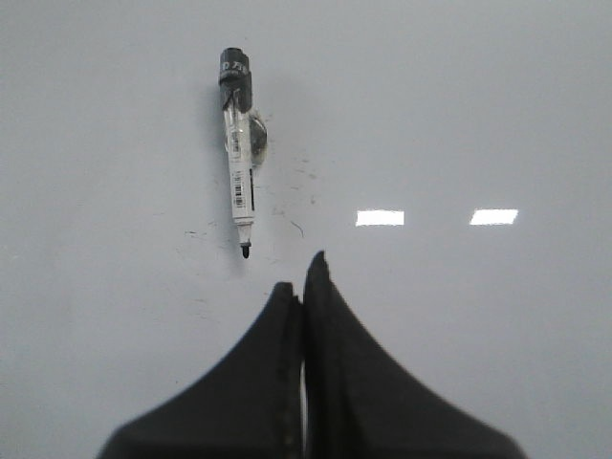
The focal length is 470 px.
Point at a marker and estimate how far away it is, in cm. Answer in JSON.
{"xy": [245, 131], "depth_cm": 30.5}
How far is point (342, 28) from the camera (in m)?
0.334
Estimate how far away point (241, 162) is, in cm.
30.4
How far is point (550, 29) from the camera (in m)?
0.326
